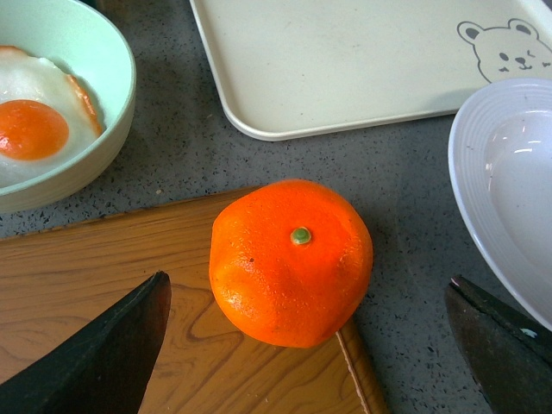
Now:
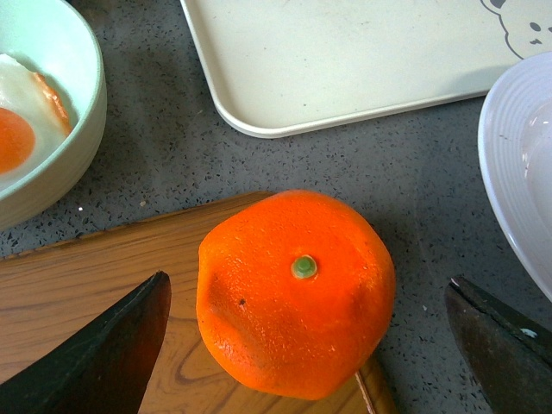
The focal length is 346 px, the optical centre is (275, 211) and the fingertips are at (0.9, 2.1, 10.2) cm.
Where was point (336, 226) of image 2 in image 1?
[327, 206]
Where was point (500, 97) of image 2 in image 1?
[468, 114]
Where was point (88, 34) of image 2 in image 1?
[123, 45]
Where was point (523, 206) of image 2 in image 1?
[483, 207]
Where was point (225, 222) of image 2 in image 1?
[236, 201]
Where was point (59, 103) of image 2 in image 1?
[88, 102]
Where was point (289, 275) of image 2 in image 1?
[289, 242]
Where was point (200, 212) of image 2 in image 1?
[209, 200]
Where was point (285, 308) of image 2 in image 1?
[285, 266]
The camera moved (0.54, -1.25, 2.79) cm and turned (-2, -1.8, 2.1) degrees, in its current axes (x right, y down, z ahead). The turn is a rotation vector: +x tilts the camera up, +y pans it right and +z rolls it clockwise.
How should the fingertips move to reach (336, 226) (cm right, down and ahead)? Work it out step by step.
Match in image 1: (327, 206)
Lens distortion: small
With the camera's turn undone = (327, 206) rotated by (2, 1.8, -2.1) degrees = (338, 192)
Disparity in y = 192 - 226 = -34 px
Pixels from centre = 192 - 211 = -19 px
Depth = (focal length * move down - pixels from centre * move ahead) / disparity = (346 * (-1.25) - (-19) * 2.79) / (-34) = (-432.5 - (-53.01)) / (-34) = -379.49 / (-34) = 11.2 cm
Right of the camera = (x - centre x) * depth / focal length = (336 - 275) * 11.2 / 346 = 2.0 cm
Down from the camera = (y - centre y) * depth / focal length = (226 - 211) * 11.2 / 346 = 0.5 cm
From the fingertips = (right, down, depth) - fingertips = (2.0, 0.5, 11.2) - (0.9, 2.1, 10.2) = (1.1, -1.6, 1.0) cm
Is that point where the fingertips would close? no
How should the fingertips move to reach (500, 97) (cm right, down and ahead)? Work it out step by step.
Match in image 1: (468, 114)
Lens distortion: small
With the camera's turn undone = (468, 114) rotated by (2, 1.8, -2.1) degrees = (481, 91)
Disparity in x = 481 - 500 = -19 px
Pixels from centre = 481 - 275 = 206 px
Depth = (focal length * move right - pixels from centre * move ahead) / disparity = (346 * 0.54 - 206 * 2.79) / (-19) = (186.84 - 574.74) / (-19) = -387.9 / (-19) = 20.4 cm
Right of the camera: about 13.5 cm
Down from the camera: about -6.9 cm
From the fingertips = (right, down, depth) - fingertips = (13.5, -6.9, 20.4) - (0.9, 2.1, 10.2) = (12.6, -9.0, 10.2) cm
Is that point where the fingertips would close? no
